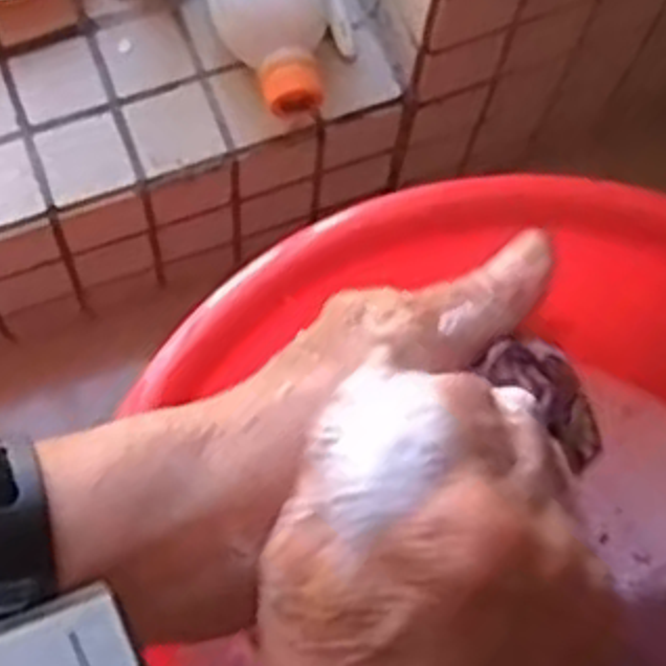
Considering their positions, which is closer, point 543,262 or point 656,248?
point 543,262

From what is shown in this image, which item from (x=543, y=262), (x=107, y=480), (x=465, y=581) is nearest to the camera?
(x=465, y=581)

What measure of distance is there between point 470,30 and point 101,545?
1.336ft

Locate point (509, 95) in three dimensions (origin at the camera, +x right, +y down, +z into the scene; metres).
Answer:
(0.101, -0.136, 0.705)

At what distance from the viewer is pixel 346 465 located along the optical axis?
274 millimetres

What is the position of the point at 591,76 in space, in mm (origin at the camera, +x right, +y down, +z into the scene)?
(152, -151, 731)

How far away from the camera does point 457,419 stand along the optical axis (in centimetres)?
28.0

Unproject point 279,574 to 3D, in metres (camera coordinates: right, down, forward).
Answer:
(-0.012, 0.054, 0.278)

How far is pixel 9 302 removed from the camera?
0.688 m

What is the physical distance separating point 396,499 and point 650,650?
29.1 centimetres

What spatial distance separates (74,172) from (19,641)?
41.0 centimetres

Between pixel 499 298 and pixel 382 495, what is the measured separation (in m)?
0.088

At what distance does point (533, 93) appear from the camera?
71.7cm

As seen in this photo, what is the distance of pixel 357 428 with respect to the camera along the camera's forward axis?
277mm

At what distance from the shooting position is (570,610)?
28.0 centimetres

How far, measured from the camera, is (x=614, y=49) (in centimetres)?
71.1

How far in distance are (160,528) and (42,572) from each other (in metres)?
0.029

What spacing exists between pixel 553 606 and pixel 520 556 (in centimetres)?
1.7

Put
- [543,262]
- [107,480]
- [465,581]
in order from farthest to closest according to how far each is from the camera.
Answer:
[543,262] → [107,480] → [465,581]

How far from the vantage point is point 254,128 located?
648 millimetres

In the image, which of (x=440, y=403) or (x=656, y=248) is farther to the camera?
(x=656, y=248)

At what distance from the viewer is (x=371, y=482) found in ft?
0.890
